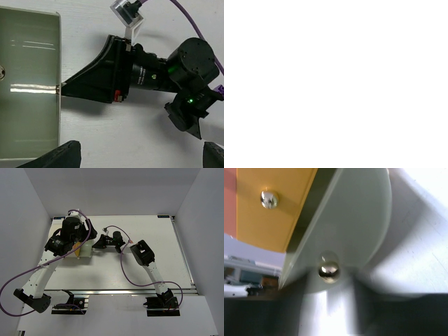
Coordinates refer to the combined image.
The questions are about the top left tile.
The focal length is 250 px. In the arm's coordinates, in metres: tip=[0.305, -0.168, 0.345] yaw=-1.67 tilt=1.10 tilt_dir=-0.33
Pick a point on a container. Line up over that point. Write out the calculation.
Container: at (23, 85)
Where the gripper would land: (70, 155)
Error right in the picture ≈ -0.085 m
Error up in the picture ≈ 0.118 m
Picture right, in the arm's axes = (cos(yaw), sin(yaw)) = (cos(-1.67), sin(-1.67)) = (-0.099, -0.995)
Picture up, in the arm's axes = (-sin(yaw), cos(yaw)) = (0.995, -0.099)
Move = error right * picture right + error up * picture up = -0.085 * (-0.099, -0.995) + 0.118 * (0.995, -0.099) = (0.126, 0.073) m
New position = tip + move = (0.305, -0.168) + (0.126, 0.073) = (0.431, -0.095) m
Distance to move = sqrt(0.126^2 + 0.073^2) = 0.146 m
Lined up before moving (within 0.02 m)? 0.146 >= 0.02, so no
